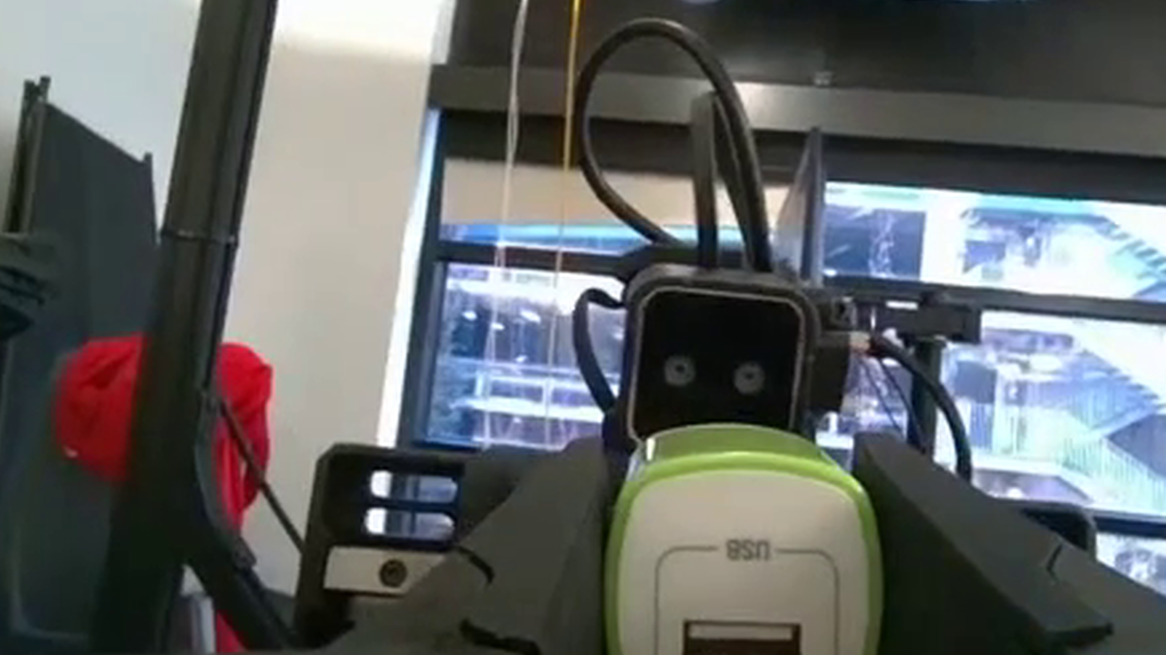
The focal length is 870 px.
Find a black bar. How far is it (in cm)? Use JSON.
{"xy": [159, 495], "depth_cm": 50.1}
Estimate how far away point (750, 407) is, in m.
0.225
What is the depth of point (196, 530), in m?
0.502
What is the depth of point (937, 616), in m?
0.078
